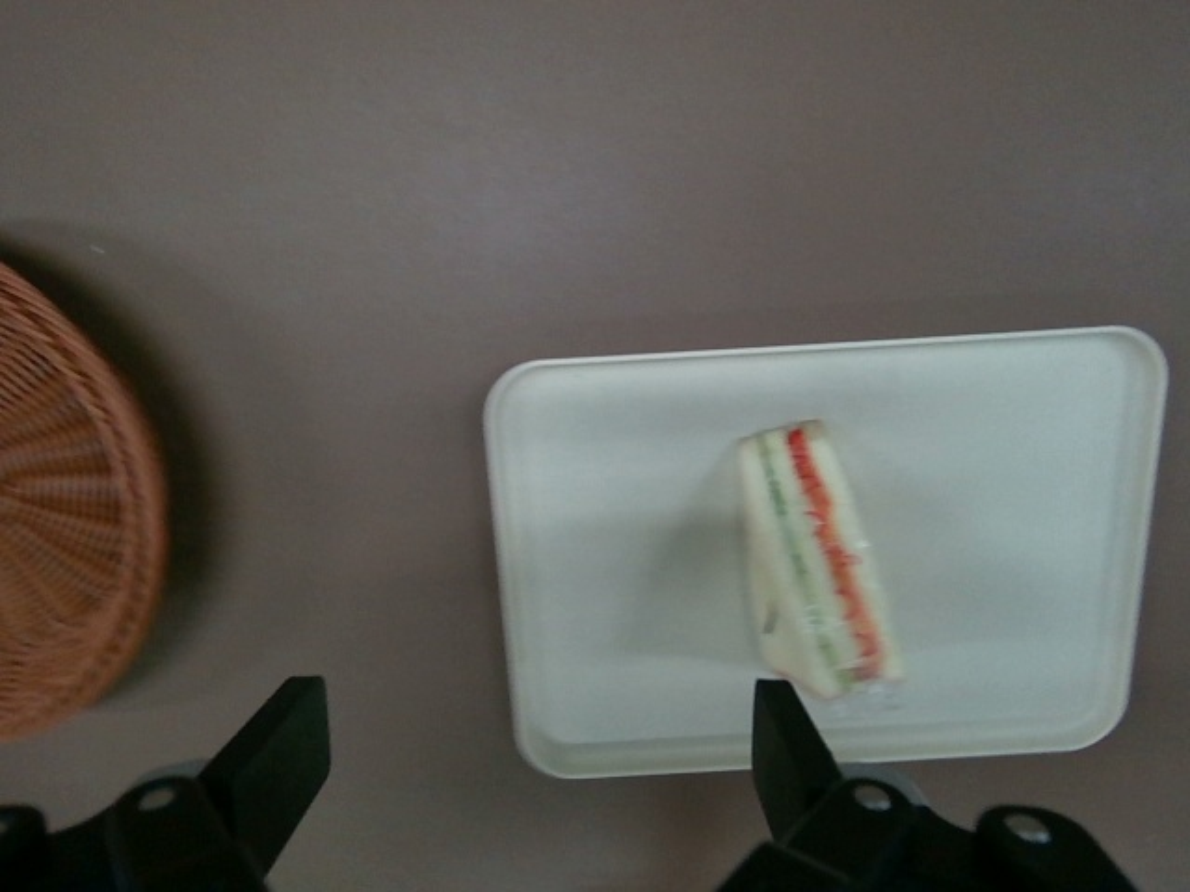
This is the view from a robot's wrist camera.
In this image, the depth of the basket is roughly 41.4 centimetres.
When the sandwich and the tray are compared by distance to the camera, the closer is the sandwich.
Straight-line distance, the basket near (x=66, y=539) to the tray near (x=616, y=560): 31.9 centimetres.
Physically, the sandwich is about 14.6 centimetres in length.
